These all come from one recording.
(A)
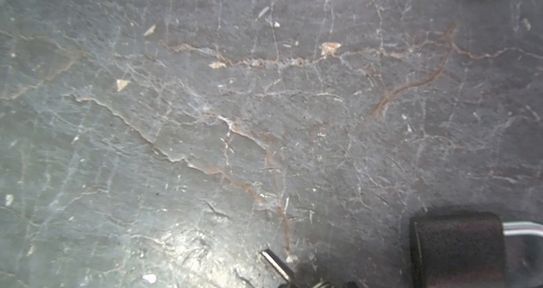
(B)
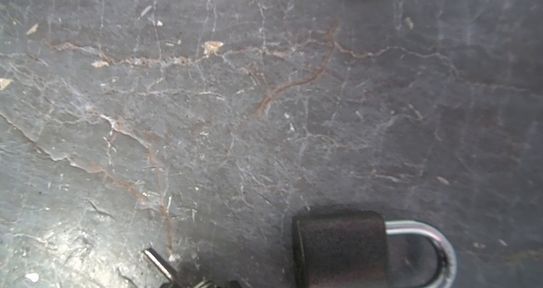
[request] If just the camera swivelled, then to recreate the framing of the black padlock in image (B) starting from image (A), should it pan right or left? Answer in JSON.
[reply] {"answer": "right"}
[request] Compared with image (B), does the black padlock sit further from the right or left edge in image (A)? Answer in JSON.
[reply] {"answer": "left"}
